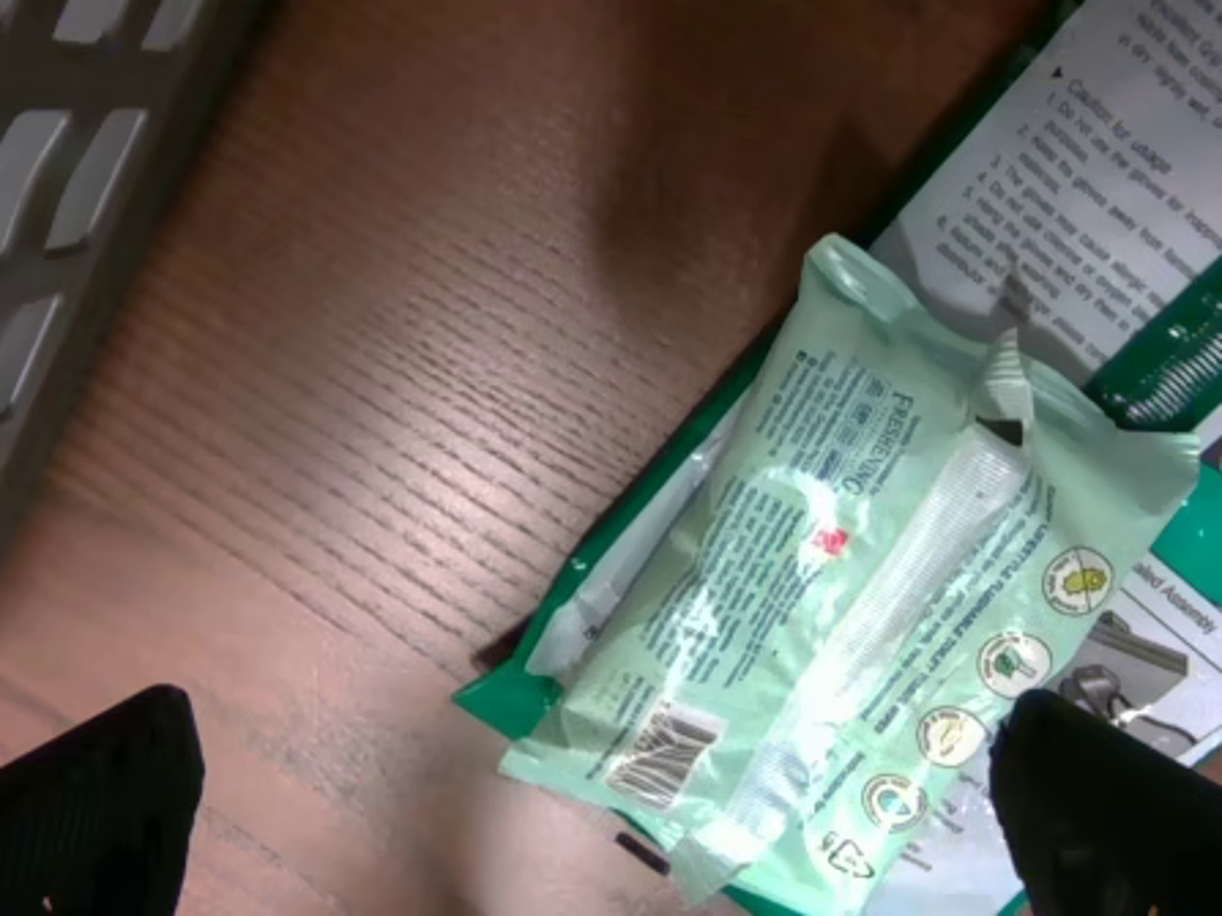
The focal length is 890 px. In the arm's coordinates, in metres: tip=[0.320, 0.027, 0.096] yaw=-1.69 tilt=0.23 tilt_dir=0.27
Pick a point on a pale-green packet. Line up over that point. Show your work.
Pale-green packet: pixel (857, 616)
Where the gripper would land: (626, 458)
Error right in the picture: about 0.046 m
Error up in the picture: about -0.020 m
Picture right, in the arm's axes = (cos(yaw), sin(yaw)) = (cos(-1.69), sin(-1.69)) = (-0.119, -0.993)
Picture up, in the arm's axes = (-sin(yaw), cos(yaw)) = (0.993, -0.119)
Move = error right * picture right + error up * picture up = 0.046 * (-0.119, -0.993) + (-0.020) * (0.993, -0.119) = (-0.025, -0.043) m
New position = tip + move = (0.320, 0.027) + (-0.025, -0.043) = (0.295, -0.016) m
Distance to move = sqrt((-0.025)^2 + (-0.043)^2) = 0.050 m
Lined up to begin with (within 0.02 m)? 0.050 >= 0.02, so no
